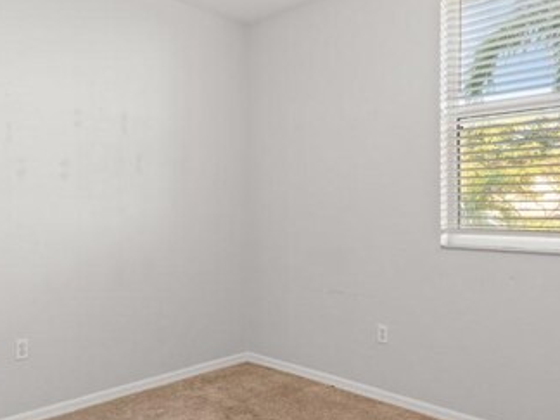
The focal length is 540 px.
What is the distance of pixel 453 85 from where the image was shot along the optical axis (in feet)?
10.1

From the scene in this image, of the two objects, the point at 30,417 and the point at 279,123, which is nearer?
the point at 30,417

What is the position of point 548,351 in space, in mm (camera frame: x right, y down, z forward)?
(1264, 675, 2720)

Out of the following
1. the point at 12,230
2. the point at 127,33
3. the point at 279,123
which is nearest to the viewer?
the point at 12,230

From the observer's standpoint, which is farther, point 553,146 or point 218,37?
point 218,37

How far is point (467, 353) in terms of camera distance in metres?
2.99

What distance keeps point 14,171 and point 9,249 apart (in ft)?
1.35

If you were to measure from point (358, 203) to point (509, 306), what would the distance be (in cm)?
104

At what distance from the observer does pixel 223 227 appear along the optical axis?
155 inches

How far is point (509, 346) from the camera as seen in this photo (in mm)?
2848

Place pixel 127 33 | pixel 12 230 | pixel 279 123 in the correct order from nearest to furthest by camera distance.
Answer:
pixel 12 230 → pixel 127 33 → pixel 279 123

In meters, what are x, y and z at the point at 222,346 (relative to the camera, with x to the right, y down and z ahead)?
(-0.43, 0.99, 3.90)

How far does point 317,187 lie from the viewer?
3.68 metres

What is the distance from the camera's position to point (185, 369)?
11.9 feet

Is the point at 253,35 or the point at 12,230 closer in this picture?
the point at 12,230

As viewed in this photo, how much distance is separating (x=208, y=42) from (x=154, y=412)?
249 centimetres

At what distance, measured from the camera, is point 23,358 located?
9.08 feet

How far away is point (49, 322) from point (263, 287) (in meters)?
1.61

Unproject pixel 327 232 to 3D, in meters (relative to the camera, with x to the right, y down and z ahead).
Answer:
(0.30, 0.15, 3.63)

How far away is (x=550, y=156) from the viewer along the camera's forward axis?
2.78 m

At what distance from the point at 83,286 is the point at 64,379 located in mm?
530

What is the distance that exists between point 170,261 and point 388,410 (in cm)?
161

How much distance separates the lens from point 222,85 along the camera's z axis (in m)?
3.94
